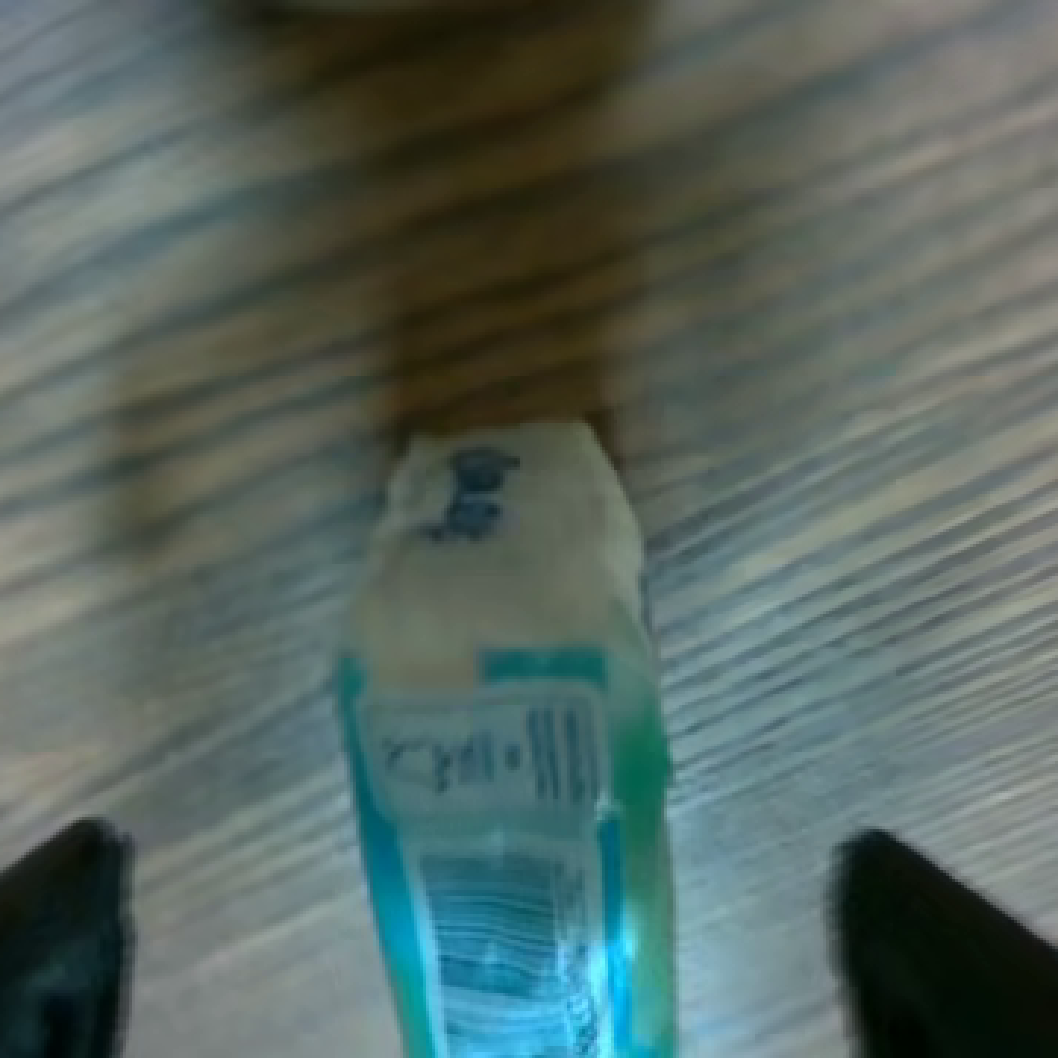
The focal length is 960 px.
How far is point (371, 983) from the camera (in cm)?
15.2
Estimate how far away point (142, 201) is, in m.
0.103
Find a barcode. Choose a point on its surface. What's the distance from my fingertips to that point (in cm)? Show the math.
Where the fingertips would meet: pixel (509, 875), depth: about 9.5 cm
Barcode: pixel (515, 953), depth: about 7.8 cm
Ahead = object depth - fingertip depth = 7.8 - 9.5 = -1.7 cm
Right of the fingertips: about 0.1 cm
Down from the fingertips: about 0.0 cm
Distance = sqrt(ahead^2 + right^2 + down^2) = sqrt((-1.7)^2 + 0.1^2 + 0.0^2) = 1.7 cm
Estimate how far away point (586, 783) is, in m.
0.072
